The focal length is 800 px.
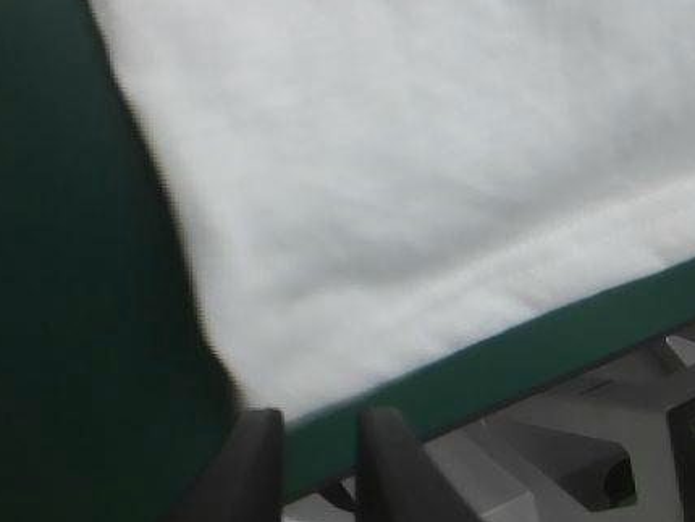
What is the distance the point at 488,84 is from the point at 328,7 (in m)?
0.041

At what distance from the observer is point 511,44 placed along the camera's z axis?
18.2 cm

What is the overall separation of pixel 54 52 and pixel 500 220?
105mm

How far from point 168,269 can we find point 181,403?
0.032 m

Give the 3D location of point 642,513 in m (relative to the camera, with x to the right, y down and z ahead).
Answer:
(0.121, 0.104, 0.336)

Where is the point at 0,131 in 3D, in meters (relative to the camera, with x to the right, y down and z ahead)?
(-0.066, -0.025, 0.151)

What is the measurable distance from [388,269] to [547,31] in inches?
2.55

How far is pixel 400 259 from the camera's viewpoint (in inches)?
7.20

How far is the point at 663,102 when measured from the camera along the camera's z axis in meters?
0.197

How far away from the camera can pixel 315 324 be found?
0.179m

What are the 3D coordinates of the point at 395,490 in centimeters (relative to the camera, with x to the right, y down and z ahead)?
(0.5, 2.6, 9.2)

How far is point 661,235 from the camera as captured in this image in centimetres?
20.7

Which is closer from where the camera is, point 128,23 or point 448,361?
point 128,23

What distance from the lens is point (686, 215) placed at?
0.209 m

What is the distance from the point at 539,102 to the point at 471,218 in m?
0.031

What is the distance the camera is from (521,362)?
0.205 metres

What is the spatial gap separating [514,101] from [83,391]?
0.116m

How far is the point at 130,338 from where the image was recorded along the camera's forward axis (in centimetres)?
17.1

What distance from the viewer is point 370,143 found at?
0.571 ft
